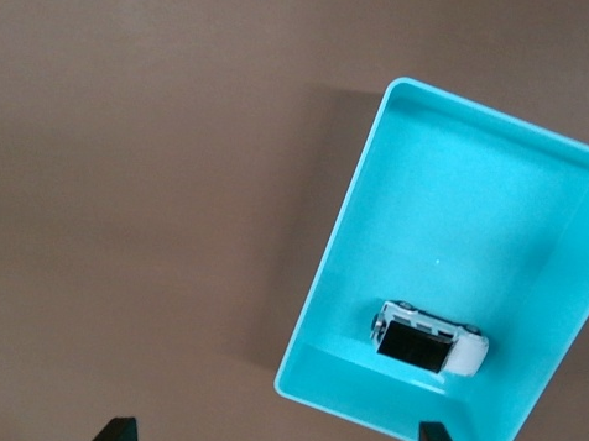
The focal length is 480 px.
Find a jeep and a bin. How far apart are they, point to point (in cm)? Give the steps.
Jeep: pixel (431, 341), depth ~ 46.9 cm
Bin: pixel (335, 281), depth ~ 49.1 cm
Gap across the image ~ 10.9 cm
Depth gap = 49.1 - 46.9 = 2.2 cm
Distance = sqrt(gap across the image**2 + depth gap**2) = sqrt(10.9**2 + 2.2**2) = 11.1 cm
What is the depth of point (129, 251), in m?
0.515
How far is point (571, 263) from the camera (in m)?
0.422
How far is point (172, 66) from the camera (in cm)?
45.3
